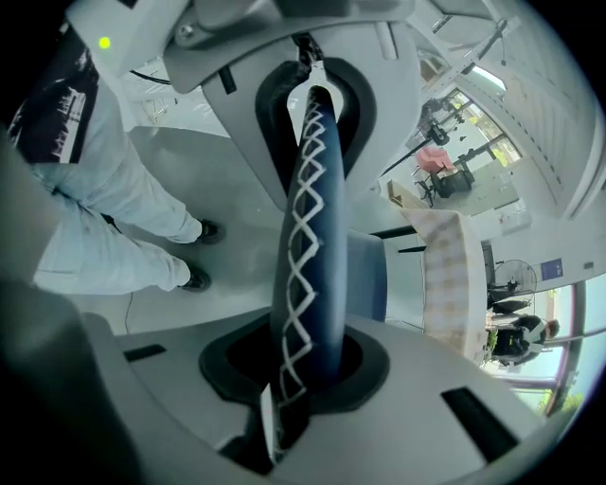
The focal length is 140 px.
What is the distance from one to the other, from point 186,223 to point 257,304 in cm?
55.1

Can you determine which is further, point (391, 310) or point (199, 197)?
point (391, 310)

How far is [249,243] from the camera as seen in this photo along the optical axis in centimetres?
80.2

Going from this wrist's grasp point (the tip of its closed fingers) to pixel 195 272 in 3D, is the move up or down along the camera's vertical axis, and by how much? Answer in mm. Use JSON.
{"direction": "down", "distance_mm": 118}

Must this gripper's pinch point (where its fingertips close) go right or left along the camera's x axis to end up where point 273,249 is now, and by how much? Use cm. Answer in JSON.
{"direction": "left", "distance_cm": 16.3}

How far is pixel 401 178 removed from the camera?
7.728ft

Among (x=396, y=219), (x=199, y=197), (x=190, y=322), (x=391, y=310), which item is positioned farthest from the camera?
(x=396, y=219)

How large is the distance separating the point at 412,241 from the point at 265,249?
1605mm

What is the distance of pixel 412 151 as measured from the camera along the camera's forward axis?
46.06 inches

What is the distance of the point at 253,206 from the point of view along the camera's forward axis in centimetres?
86.3

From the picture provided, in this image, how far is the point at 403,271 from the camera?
1.237 metres

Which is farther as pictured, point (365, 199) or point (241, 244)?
point (365, 199)

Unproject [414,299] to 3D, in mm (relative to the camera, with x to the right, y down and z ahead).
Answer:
(1198, 648, 1215)

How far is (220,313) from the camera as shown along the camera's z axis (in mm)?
657

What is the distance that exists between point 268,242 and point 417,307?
1.663m

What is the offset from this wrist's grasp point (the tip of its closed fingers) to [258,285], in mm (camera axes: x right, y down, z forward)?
(-238, 210, 656)

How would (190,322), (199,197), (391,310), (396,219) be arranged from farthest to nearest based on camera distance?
1. (396,219)
2. (391,310)
3. (199,197)
4. (190,322)

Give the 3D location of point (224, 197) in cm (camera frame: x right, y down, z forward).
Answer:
(-48.2, -26.1, 81.6)

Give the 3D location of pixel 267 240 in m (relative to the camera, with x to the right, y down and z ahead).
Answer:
(-0.205, 0.007, 0.845)

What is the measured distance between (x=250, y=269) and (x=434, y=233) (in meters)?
0.888

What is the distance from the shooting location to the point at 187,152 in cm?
79.1

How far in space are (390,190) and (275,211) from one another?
1949 millimetres

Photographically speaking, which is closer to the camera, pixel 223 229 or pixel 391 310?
pixel 223 229

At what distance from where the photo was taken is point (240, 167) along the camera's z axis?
90.1 centimetres

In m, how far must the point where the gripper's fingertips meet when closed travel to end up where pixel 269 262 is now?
0.738

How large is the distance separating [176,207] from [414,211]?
0.982m

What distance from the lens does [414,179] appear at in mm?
2627
